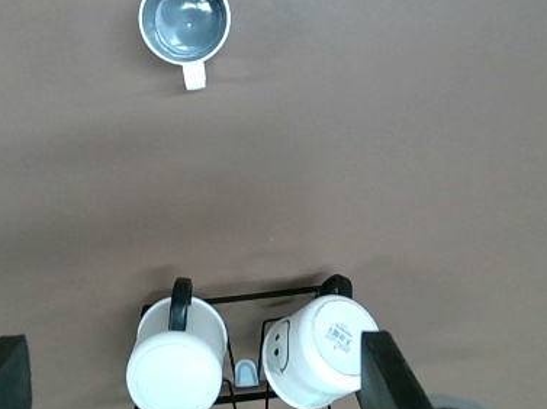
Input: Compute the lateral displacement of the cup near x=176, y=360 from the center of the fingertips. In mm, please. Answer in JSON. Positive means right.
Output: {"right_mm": -37}
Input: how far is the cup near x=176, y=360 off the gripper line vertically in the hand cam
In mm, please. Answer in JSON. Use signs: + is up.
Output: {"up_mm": -176}
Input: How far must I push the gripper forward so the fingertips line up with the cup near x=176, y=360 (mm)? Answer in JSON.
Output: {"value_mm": 318}
